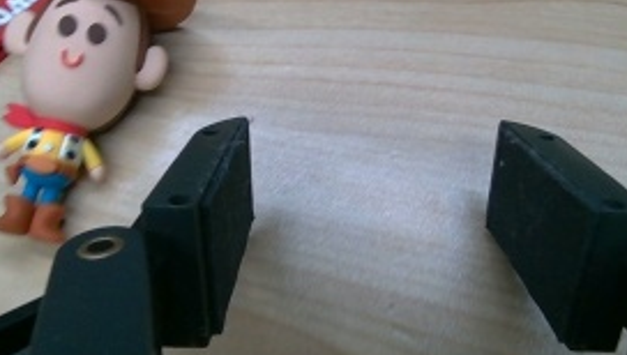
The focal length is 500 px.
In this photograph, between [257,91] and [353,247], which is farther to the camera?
[257,91]

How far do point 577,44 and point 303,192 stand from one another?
0.082m

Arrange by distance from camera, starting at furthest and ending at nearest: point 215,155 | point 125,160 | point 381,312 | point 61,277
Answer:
1. point 125,160
2. point 381,312
3. point 215,155
4. point 61,277

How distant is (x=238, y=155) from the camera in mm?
87

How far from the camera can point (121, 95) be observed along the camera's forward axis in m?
0.118

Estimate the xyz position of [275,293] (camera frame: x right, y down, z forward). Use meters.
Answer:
(-0.008, 0.024, 0.106)

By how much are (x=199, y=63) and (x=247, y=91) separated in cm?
1.7

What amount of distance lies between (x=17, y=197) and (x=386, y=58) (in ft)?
0.303

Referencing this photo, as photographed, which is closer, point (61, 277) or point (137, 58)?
point (61, 277)

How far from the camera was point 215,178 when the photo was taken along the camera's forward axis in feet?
0.249

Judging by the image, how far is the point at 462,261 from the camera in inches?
4.16

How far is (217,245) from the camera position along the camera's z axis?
0.073m

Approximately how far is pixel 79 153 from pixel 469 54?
9.9 cm

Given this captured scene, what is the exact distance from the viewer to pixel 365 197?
11.4cm

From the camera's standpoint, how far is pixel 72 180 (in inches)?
4.77

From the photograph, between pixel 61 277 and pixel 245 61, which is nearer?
pixel 61 277

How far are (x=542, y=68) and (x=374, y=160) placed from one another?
0.168 feet

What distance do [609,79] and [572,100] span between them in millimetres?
12

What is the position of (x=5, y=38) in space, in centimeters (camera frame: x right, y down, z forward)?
(-7.1, -3.2, 11.6)

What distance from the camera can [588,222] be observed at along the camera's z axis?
0.065 m

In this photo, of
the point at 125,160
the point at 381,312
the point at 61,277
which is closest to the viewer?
the point at 61,277

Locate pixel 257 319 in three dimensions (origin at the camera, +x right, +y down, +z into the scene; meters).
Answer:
(-0.011, 0.029, 0.105)

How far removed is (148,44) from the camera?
4.86 inches
